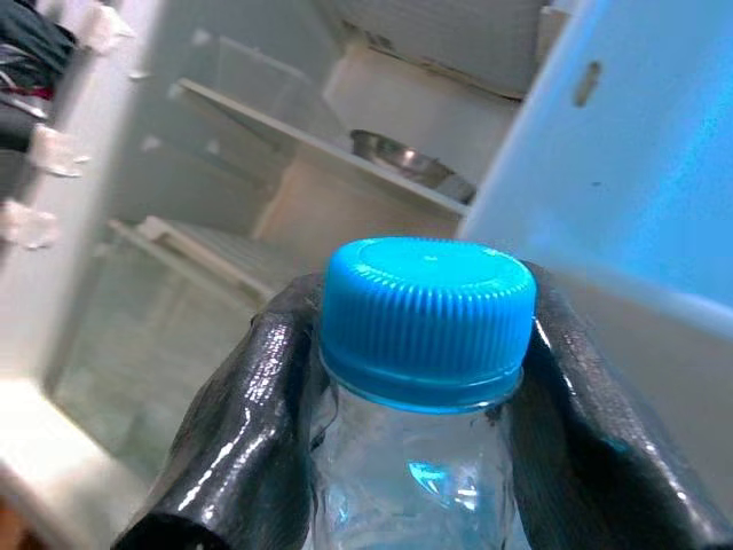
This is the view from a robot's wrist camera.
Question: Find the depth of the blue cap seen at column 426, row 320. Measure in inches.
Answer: 2.3 in

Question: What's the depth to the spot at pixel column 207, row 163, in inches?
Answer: 23.6 in

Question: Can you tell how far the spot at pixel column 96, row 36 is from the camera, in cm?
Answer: 43.0 cm

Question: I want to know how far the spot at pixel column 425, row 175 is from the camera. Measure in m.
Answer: 0.444 m

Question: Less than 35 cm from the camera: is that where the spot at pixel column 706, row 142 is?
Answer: Yes

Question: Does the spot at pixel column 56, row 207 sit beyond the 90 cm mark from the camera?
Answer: No

